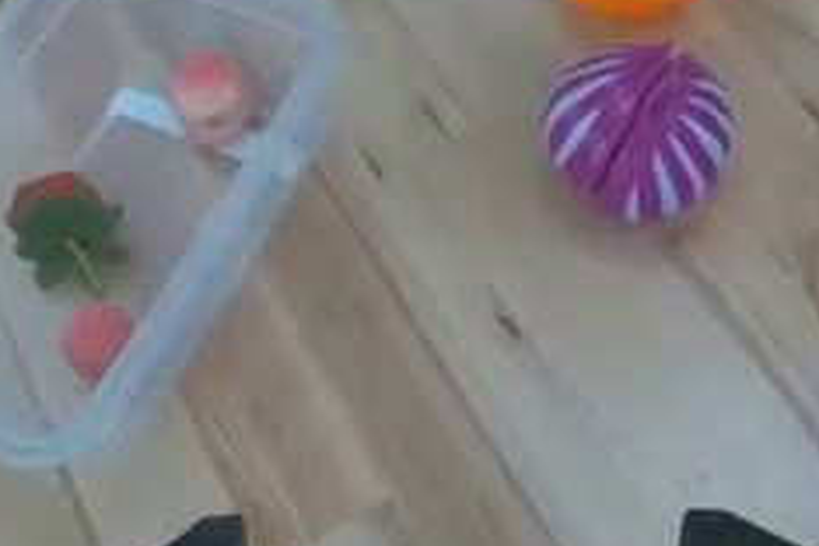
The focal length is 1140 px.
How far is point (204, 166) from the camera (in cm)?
40.5
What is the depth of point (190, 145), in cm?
41.0
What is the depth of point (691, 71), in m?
0.330
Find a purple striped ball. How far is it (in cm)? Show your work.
Position in the image: (638, 127)
Edges: (577, 64), (708, 195)
Apparent size = √((708 − 577)² + (195 − 64)²) = 185 px
Real size ≈ 5.4 cm
Distance = focal length × real size / apparent size = 1140 × 5.4 / 185 = 33.3 cm
